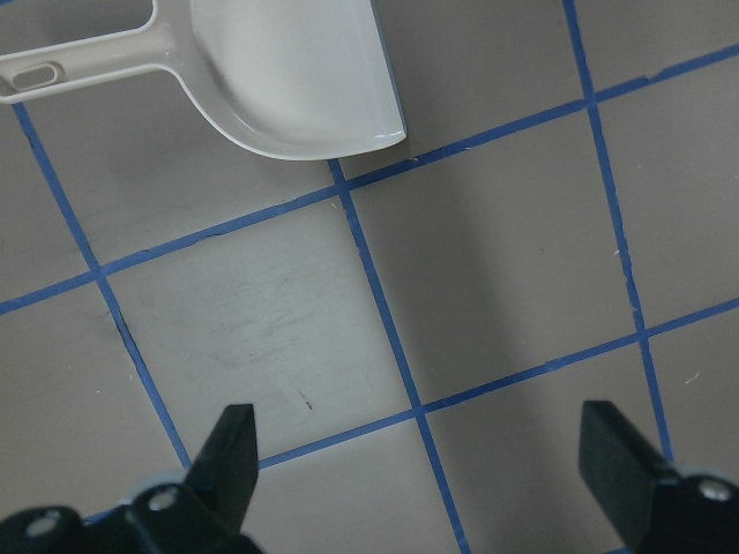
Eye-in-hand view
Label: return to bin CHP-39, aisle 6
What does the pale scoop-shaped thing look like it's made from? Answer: It appears to be made of smooth plastic.
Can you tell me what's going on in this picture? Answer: A white dustpan lies on a grey surface marked with a grid of blue lines, with dark gripper fingers showing at the bottom corners.
How far does the spot at pixel (206, 147) lie from the point of view of this shot? Answer: 48.2 centimetres
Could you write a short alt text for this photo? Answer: A white dustpan on a grey surface crossed by blue lines, seen from above a gripper.
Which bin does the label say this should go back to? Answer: Bin CHP-39
How far into the scene is the dustpan seen at (289, 82), counting from the camera? Answer: 47.1 centimetres
how far apart the dustpan seen at (289, 82) and the spot at pixel (206, 147) Answer: 9.4 centimetres
